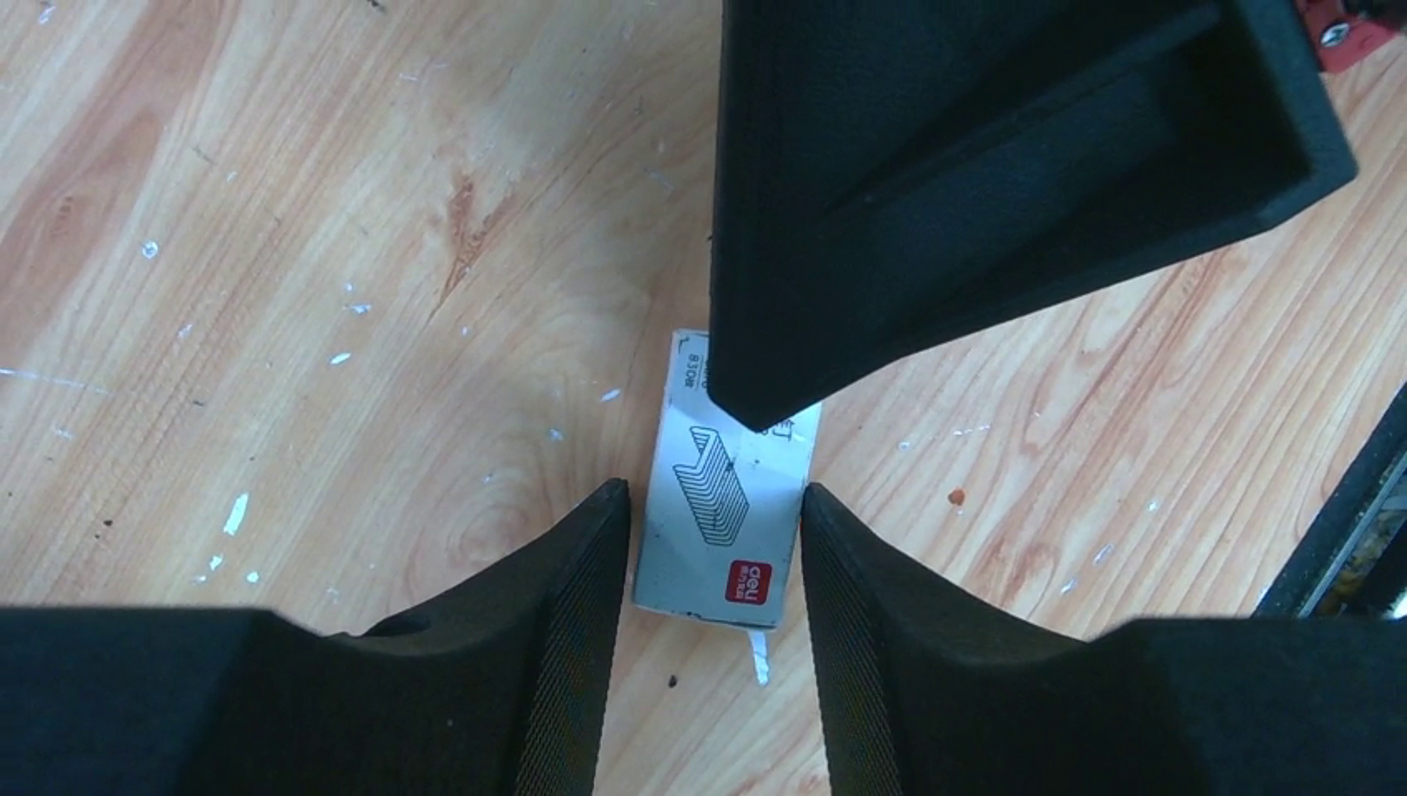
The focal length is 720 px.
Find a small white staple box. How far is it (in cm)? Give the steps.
Pixel: (730, 471)
Opposite edges: (653, 468), (801, 493)
Size in pixels = sqrt((801 - 653)^2 + (493 - 468)^2) = 150 px
Real size: about 2.9 cm
Distance from the camera = focal length * real size / size in pixels = 720 * 2.9 / 150 = 13.9 cm
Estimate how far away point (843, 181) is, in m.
0.085
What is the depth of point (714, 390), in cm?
11.1
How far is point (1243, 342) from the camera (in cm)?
16.7
